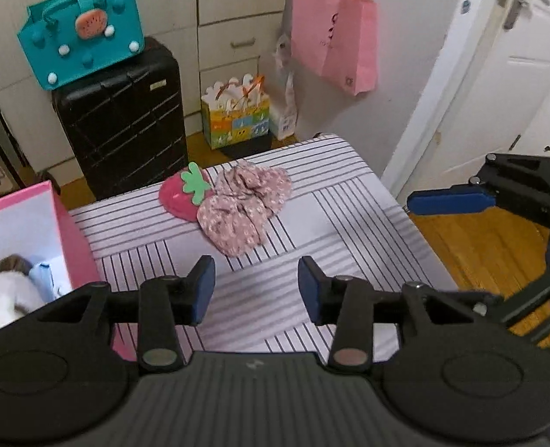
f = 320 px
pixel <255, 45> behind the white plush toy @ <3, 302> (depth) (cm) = 90.6
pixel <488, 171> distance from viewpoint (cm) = 18.5
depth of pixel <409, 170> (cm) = 99.4
